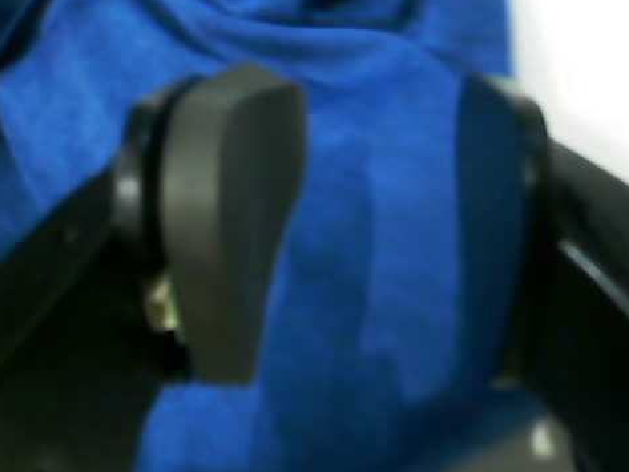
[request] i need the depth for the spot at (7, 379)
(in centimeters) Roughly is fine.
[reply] About 7 cm.
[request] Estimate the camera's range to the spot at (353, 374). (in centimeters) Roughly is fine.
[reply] Depth: 16 cm.
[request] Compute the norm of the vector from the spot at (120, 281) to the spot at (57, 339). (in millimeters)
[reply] Close to 13 mm.
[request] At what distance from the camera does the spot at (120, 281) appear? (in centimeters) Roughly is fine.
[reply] It's 9 cm away.
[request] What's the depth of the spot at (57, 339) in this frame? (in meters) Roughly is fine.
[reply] Around 0.07 m.
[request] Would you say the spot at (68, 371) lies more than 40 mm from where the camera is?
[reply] Yes.
